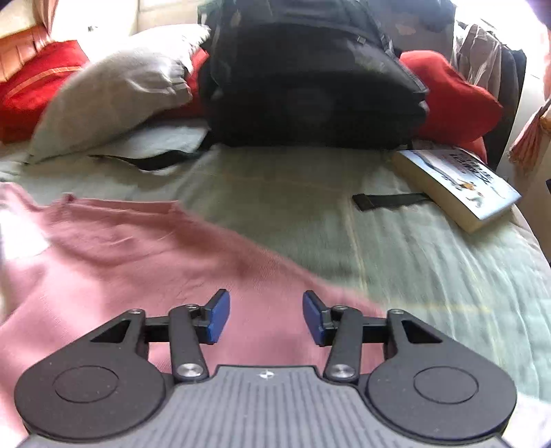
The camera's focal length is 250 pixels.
Compute the norm of the vector from the paperback book at pixel (457, 185) to the spot at pixel (465, 164). Tell me briefly.
Answer: Roughly 13.4 centimetres in a straight line.
From the camera's point of view, is the paperback book at pixel (457, 185) more than 18 centimetres away?
Answer: Yes
is the spot at pixel (279, 341) further away than 31 centimetres from cam
Answer: No
distance camera the spot at pixel (465, 164)
Tell me briefly.
Answer: Depth: 37.9 centimetres.
